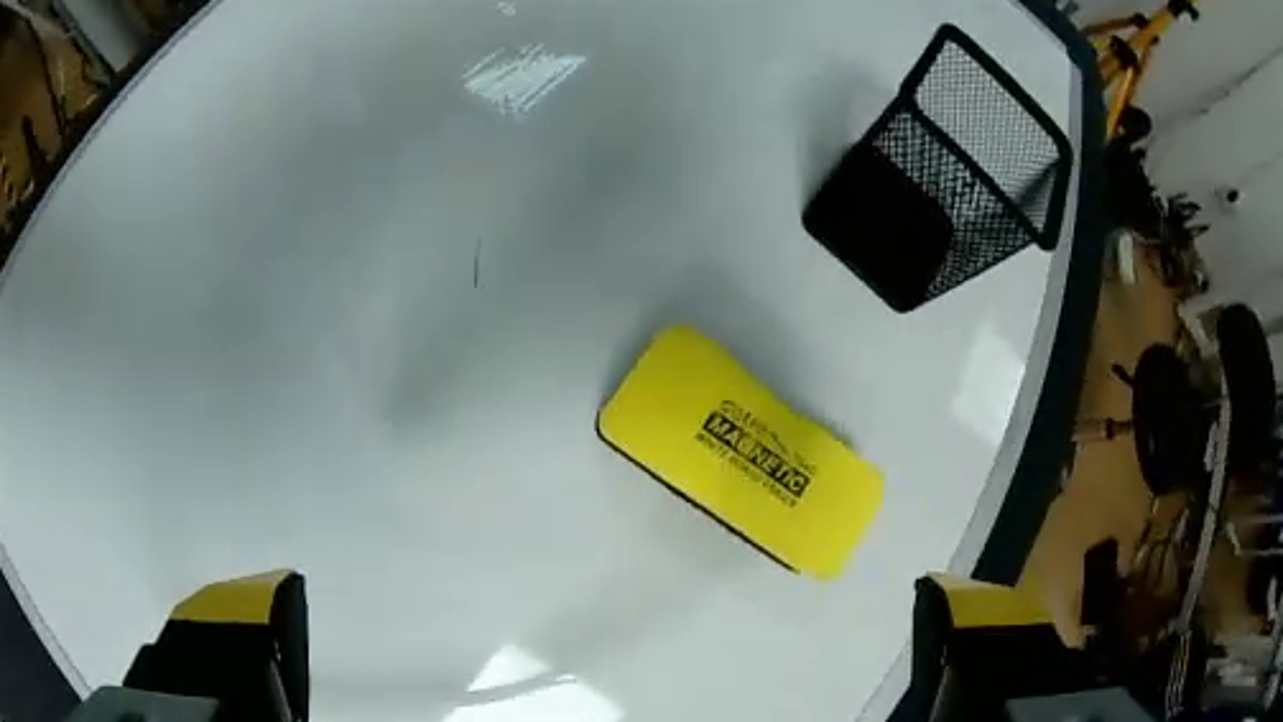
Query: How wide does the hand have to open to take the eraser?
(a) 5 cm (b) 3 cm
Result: a
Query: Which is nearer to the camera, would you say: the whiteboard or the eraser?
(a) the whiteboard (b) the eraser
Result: b
